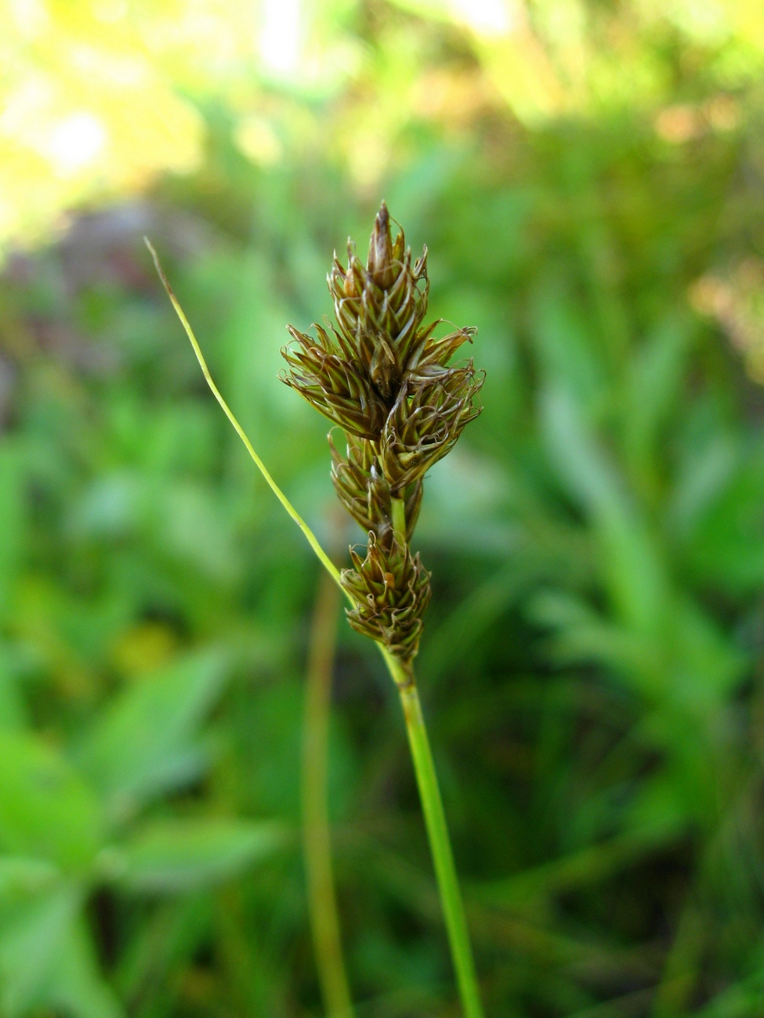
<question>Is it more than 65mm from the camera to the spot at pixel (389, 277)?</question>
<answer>yes</answer>
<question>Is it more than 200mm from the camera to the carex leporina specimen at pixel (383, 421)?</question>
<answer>no</answer>
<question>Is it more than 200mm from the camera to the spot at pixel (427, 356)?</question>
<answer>no</answer>
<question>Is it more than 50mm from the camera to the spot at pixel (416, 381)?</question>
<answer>yes</answer>
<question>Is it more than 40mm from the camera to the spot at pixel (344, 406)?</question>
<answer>yes</answer>
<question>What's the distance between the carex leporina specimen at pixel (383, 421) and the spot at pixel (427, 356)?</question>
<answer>About 0.005m apart.</answer>
